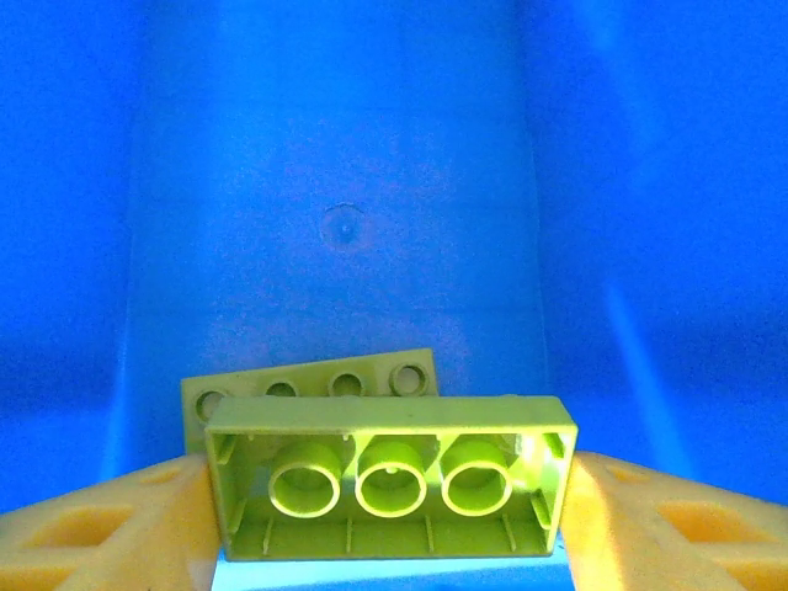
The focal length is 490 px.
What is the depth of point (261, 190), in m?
0.15
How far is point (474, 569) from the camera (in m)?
0.13
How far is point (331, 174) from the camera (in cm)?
15.6
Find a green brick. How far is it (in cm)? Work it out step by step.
Position in the image: (349, 477)
Edge pixels: (211, 479), (567, 474)
Apparent size = √((567 − 211)² + (479 − 474)²) = 356 px
Physical size ≈ 6.3 cm
Depth = focal length × physical size ÷ apparent size = 490 × 6.3 ÷ 356 = 8.7 cm
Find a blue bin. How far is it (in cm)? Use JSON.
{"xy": [534, 190], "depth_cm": 16.4}
